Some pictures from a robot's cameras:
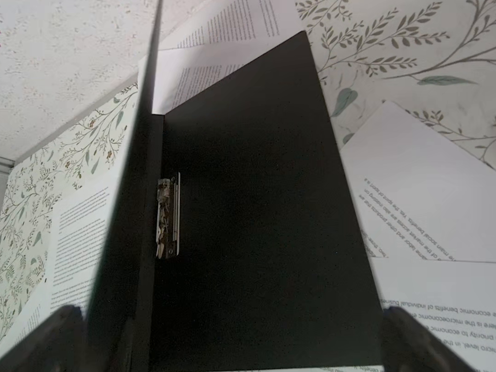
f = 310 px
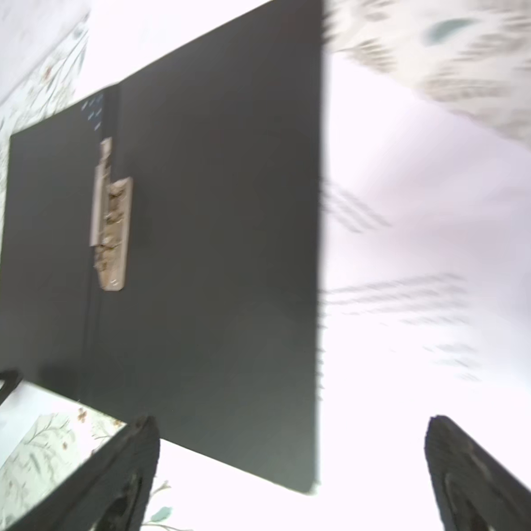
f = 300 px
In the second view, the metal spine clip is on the left.
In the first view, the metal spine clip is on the left.
